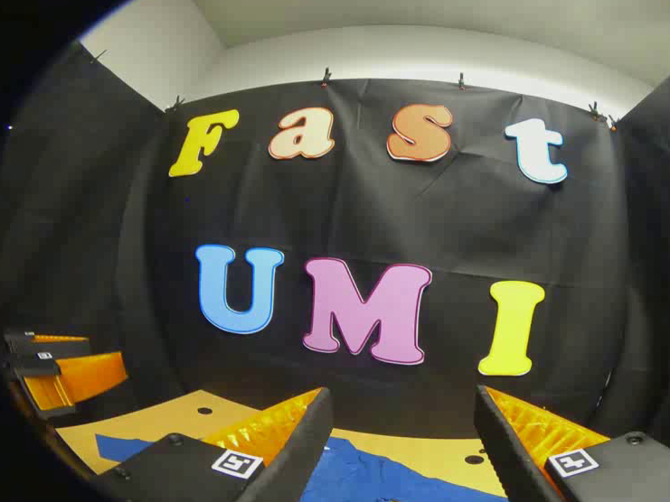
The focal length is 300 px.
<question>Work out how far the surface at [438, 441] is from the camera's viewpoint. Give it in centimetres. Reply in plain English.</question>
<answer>In camera coordinates, the surface at [438, 441] has a depth of 65.8 cm.</answer>
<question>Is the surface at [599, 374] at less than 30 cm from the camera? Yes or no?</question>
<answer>no</answer>
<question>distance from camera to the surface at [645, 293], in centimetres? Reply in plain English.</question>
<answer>The camera is separated from the surface at [645, 293] by 46.6 cm.</answer>
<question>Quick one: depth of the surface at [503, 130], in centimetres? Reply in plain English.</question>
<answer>The camera sees the surface at [503, 130] at a depth of 72.9 cm.</answer>
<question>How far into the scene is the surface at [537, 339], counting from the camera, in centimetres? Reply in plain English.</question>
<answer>Measured from the camera, the surface at [537, 339] is 62.1 cm away.</answer>
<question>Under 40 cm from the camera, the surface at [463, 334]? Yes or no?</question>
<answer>no</answer>
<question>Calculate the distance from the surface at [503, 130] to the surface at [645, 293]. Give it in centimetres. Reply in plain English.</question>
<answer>Taking depth into account, the surface at [503, 130] and the surface at [645, 293] are 75.2 cm apart.</answer>
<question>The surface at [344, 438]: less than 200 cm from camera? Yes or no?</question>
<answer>yes</answer>
